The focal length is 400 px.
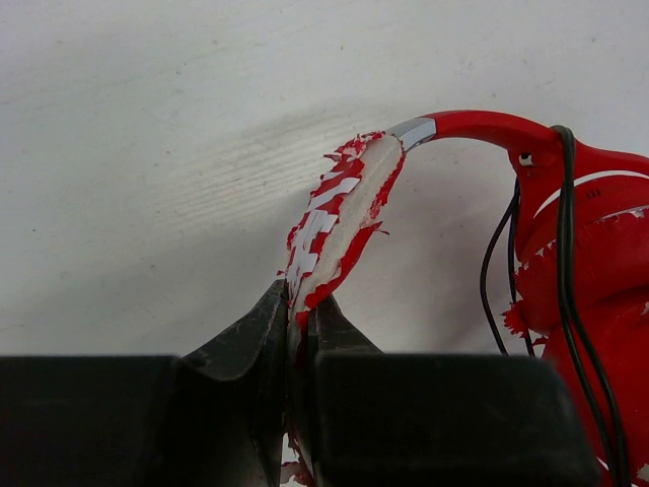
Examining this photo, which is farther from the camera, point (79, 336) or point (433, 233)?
point (433, 233)

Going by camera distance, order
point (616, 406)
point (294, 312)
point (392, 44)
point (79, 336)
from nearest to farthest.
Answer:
point (294, 312) < point (616, 406) < point (79, 336) < point (392, 44)

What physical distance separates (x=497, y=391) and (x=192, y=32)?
22.1cm

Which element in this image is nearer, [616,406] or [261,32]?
[616,406]

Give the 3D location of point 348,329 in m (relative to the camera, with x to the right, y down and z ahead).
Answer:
(0.008, 0.020, 0.095)

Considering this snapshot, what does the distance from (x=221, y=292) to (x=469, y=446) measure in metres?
0.192

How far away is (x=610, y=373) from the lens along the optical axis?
14.0 centimetres

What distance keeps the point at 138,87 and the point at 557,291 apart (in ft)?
0.685

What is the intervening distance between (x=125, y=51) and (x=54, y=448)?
21.3 cm

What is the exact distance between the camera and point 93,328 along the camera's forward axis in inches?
7.82

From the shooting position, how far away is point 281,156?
214 mm

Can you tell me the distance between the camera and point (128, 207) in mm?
199

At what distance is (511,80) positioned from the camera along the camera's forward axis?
9.51 inches

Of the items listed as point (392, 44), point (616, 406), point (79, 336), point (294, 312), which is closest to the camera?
point (294, 312)

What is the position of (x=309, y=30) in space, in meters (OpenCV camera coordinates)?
(-0.004, -0.117, 0.213)

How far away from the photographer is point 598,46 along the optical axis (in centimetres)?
25.4

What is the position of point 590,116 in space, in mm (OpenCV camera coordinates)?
(178, -85, 255)

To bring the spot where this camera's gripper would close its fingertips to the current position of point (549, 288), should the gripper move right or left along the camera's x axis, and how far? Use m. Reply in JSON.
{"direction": "right", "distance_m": 0.095}

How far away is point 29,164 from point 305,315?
0.166 metres

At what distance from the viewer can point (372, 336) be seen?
0.231 metres

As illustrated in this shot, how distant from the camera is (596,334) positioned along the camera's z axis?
5.60 inches

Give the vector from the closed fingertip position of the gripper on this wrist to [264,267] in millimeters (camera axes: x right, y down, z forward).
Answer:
(-23, -6, 66)

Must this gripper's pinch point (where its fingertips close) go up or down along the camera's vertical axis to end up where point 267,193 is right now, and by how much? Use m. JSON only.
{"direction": "up", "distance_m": 0.046}

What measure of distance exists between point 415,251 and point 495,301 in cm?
6.4

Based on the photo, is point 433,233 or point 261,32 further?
point 433,233

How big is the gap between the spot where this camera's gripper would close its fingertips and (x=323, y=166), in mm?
93

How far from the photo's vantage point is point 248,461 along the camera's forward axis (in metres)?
0.068
